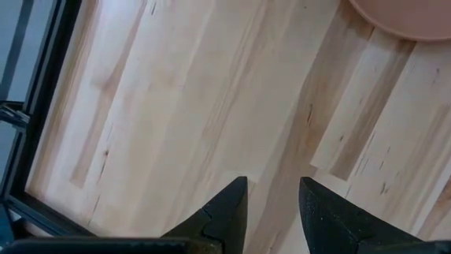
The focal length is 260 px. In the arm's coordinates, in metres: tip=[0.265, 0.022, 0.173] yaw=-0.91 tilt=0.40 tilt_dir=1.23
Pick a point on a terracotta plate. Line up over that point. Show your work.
Terracotta plate: pixel (420, 20)
Spot straight below the gripper: (300, 159)
Offset right in the image ≈ 0.122 m
Offset up in the image ≈ 0.142 m
Image right, in the arm's axes = (cos(yaw), sin(yaw)) = (cos(-0.91), sin(-0.91)) = (0.614, -0.790)
Image up, in the arm's axes = (-sin(yaw), cos(yaw)) = (0.790, 0.614)
Move = offset right × image right + offset up × image up = 0.122 × (0.614, -0.790) + 0.142 × (0.790, 0.614) = (0.187, -0.009) m
New position = tip + move = (0.265, 0.022) + (0.187, -0.009) = (0.452, 0.013) m
Distance to move = √(0.187² + (-0.009)²) = 0.187 m
Lined up before the move (within 0.02 m)? 0.187 ≥ 0.02, so no
